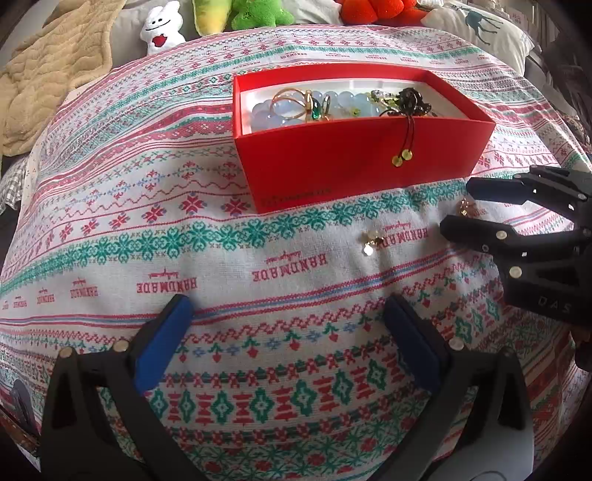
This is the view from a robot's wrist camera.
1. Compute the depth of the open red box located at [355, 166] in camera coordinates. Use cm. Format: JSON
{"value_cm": 11.9}
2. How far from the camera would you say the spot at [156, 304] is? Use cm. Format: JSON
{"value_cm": 10.1}
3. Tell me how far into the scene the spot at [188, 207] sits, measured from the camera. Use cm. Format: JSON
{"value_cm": 13.0}
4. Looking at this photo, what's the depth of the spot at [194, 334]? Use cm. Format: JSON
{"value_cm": 9.5}
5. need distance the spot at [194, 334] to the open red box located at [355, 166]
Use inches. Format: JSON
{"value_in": 4.8}
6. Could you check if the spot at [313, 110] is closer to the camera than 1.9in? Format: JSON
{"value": false}
